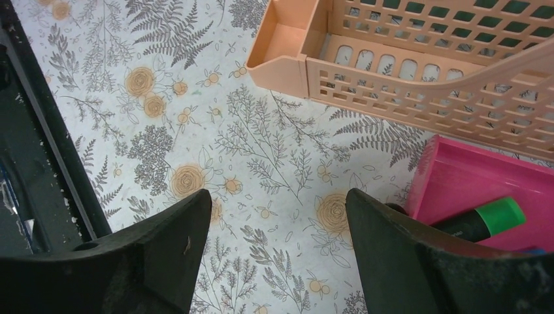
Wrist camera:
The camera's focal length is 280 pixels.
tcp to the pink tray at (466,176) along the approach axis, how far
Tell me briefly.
Roughly 84 mm.

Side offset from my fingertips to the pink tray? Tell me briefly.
Maybe 185 mm right.

